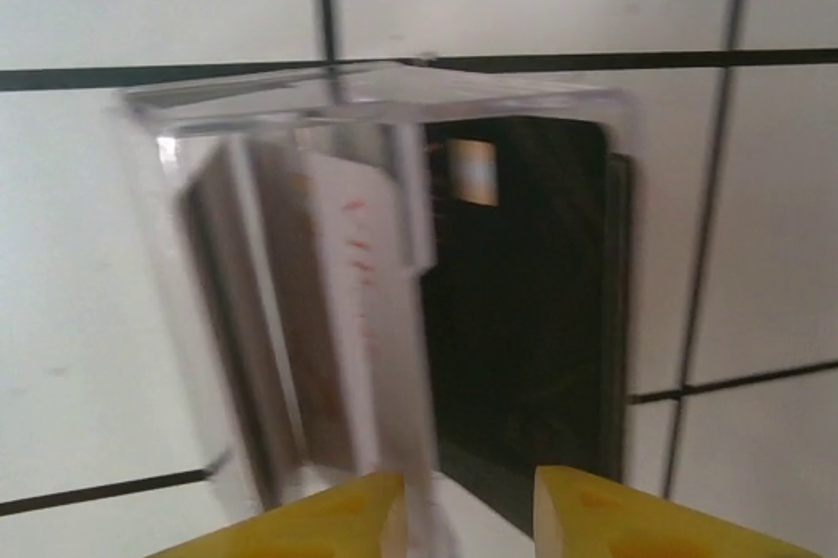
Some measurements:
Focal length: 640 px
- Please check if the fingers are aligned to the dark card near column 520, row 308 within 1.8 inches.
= yep
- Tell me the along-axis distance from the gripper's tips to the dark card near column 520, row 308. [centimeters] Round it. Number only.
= 3
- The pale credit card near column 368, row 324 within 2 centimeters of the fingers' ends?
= nope
